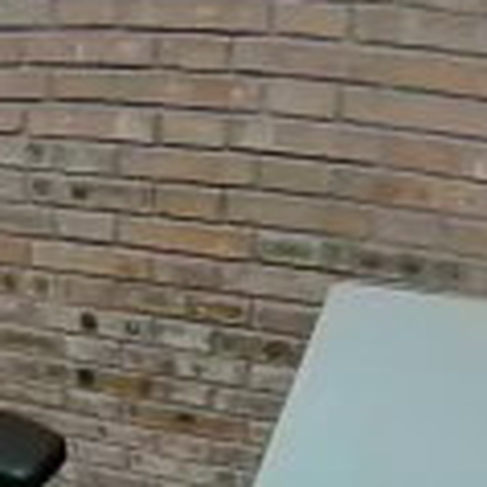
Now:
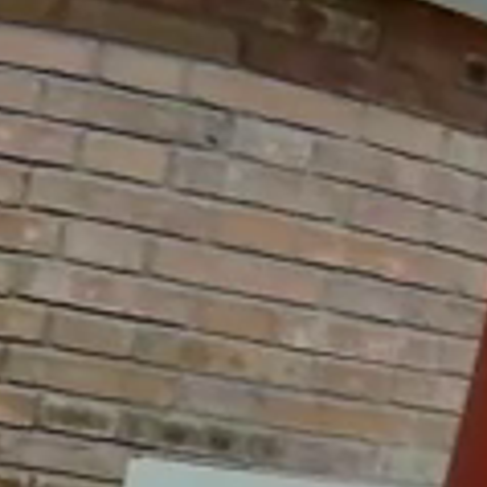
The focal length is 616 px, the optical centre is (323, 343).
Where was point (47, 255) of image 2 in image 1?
[252, 111]
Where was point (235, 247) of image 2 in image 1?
[416, 89]
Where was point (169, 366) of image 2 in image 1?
[364, 200]
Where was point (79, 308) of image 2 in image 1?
[283, 155]
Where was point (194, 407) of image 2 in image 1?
[387, 236]
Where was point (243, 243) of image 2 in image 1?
[423, 85]
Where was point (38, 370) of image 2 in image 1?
[252, 210]
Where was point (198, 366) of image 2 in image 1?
[389, 199]
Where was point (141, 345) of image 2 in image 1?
[338, 183]
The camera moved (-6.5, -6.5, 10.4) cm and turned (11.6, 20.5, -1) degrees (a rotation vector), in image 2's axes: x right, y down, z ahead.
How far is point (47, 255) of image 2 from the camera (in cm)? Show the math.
Match in image 1: (252, 111)
Lens distortion: too large to triangulate
Estimated depth ≈ 77.5 cm
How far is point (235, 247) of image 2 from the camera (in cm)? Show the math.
Match in image 1: (416, 89)
Lens distortion: too large to triangulate
Estimated depth ≈ 82.2 cm
